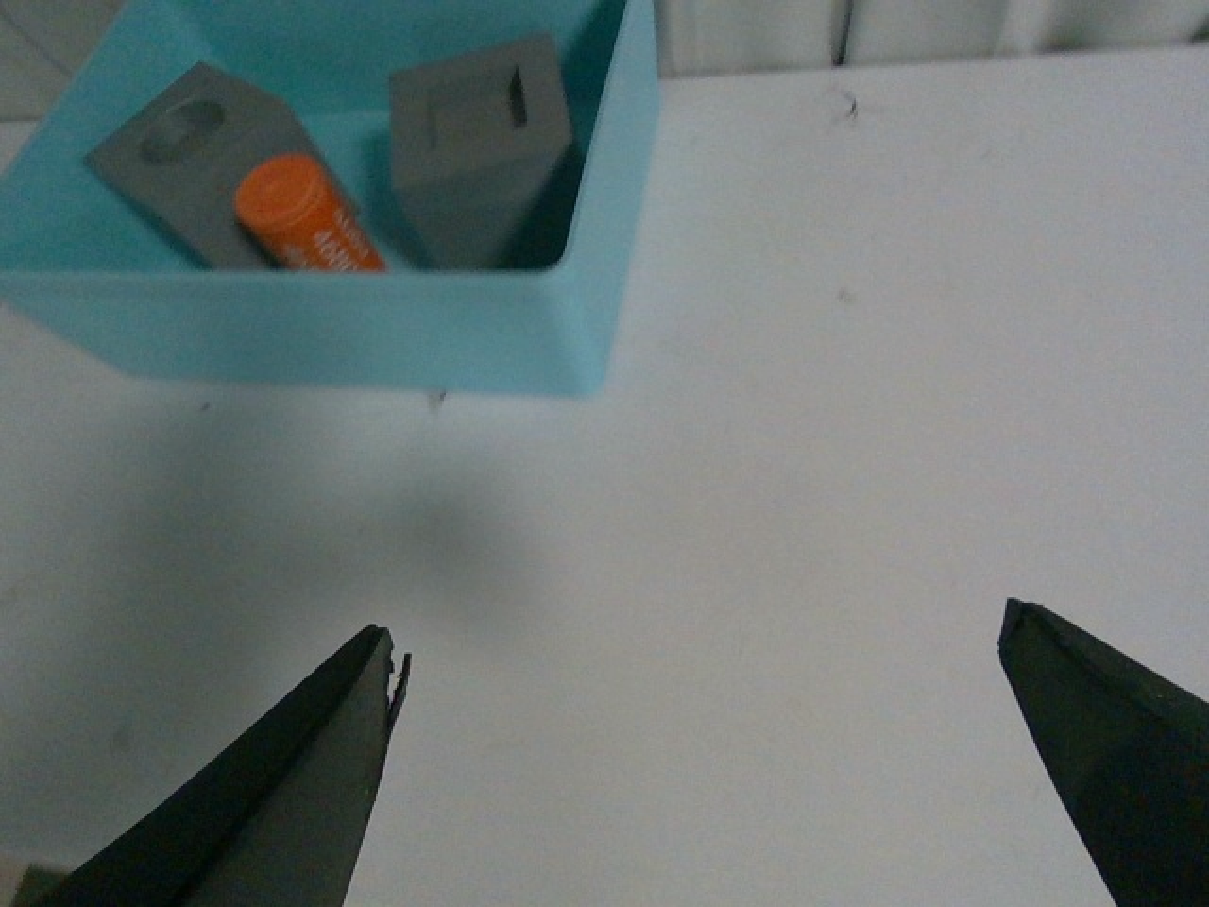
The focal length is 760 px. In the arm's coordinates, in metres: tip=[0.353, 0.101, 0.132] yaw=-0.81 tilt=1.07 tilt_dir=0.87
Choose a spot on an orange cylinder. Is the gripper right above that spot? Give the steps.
Orange cylinder: at (301, 212)
Spot straight below the gripper: (731, 811)
Error right in the picture ≈ -0.182 m
Error up in the picture ≈ 0.255 m
Picture right, in the arm's axes = (cos(yaw), sin(yaw)) = (cos(-0.81), sin(-0.81)) = (0.689, -0.724)
Picture up, in the arm's axes = (-sin(yaw), cos(yaw)) = (0.724, 0.689)
Move = error right × picture right + error up × picture up = -0.182 × (0.689, -0.724) + 0.255 × (0.724, 0.689) = (0.059, 0.307) m
Goal = tip + move = (0.353, 0.101) + (0.059, 0.307) = (0.412, 0.408) m
Distance to move = √(0.059² + 0.307²) = 0.313 m
Lined up (within 0.02 m)? 0.313 ≥ 0.02, so no
